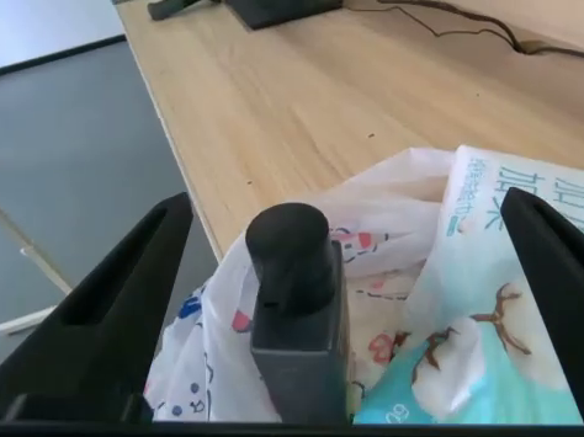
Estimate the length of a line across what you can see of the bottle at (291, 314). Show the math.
Physical span ≈ 3.2 cm
Endpoints: (254, 316), (346, 312)
Span in the image = sqrt((346 - 254)^2 + (316 - 312)^2) = 92 px
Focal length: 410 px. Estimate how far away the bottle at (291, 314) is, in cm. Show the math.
Distance from the camera = focal length * physical span / span in the image = 410 * 3.2 / 92 = 14.3 cm
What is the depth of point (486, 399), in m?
0.150
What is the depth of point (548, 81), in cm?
48.3
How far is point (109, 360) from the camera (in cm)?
7.2
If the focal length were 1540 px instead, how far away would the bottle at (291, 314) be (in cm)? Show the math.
Distance from the camera = focal length * physical span / span in the image = 1540 * 3.2 / 92 = 53.6 cm
